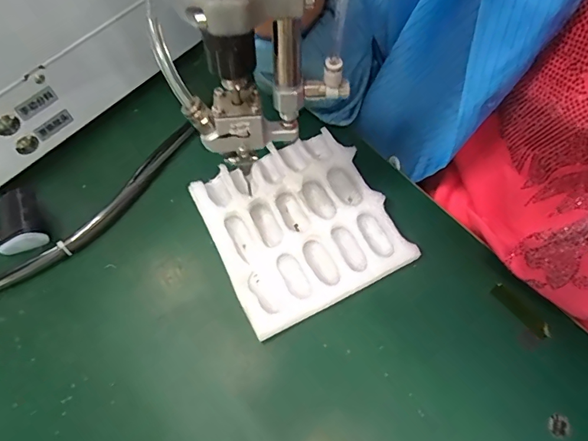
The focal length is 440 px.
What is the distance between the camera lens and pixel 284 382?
0.970 feet

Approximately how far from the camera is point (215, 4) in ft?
0.518

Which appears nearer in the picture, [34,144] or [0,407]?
[0,407]

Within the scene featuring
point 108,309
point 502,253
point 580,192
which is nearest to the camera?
point 580,192

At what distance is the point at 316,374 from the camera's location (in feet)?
0.980

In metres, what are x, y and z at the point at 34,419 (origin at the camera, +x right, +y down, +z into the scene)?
(-0.172, 0.132, 0.289)

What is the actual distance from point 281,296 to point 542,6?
228mm

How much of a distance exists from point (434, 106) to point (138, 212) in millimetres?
247

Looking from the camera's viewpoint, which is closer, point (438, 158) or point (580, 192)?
point (580, 192)

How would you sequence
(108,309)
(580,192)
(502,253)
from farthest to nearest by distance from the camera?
(502,253), (108,309), (580,192)

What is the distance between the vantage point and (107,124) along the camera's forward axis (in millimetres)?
381

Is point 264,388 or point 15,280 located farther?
point 15,280

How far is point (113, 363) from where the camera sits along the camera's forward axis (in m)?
0.302

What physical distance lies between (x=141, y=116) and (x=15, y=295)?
0.593 feet

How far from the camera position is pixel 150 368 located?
30.1 cm

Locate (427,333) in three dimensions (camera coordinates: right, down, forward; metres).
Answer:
(0.094, 0.079, 0.305)

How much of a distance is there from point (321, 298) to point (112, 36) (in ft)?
0.827

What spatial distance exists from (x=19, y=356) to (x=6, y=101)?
0.179 metres

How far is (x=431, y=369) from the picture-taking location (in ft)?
0.972

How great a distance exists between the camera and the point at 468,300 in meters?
0.316

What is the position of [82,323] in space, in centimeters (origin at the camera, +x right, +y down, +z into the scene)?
(-15.3, 7.4, 31.5)

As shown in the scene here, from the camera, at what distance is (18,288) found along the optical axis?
325mm

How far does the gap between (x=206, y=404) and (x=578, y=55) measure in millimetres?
305
